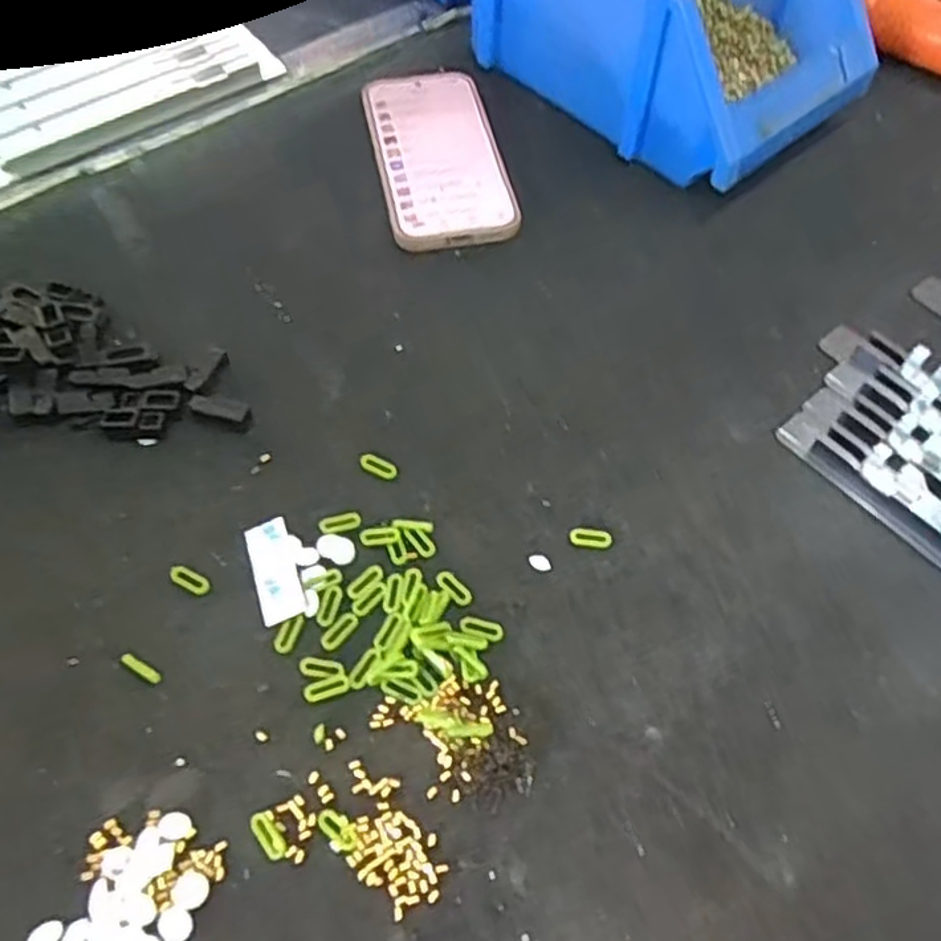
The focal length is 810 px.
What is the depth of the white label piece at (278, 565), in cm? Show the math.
Edge pixels: (267, 521), (289, 619)
Actual size across the line of sight ≈ 4.7 cm
Apparent size = √((289 - 267)² + (619 - 521)²) = 100 px
Distance from the camera = focal length × actual size / apparent size = 810 × 4.7 / 100 = 38.1 cm
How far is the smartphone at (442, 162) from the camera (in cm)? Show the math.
Edge pixels: (422, 74), (462, 247)
Actual size across the line of sight ≈ 11.6 cm
Apparent size = √((462 - 422)² + (247 - 74)²) = 178 px
Distance from the camera = focal length × actual size / apparent size = 810 × 11.6 / 178 = 52.8 cm
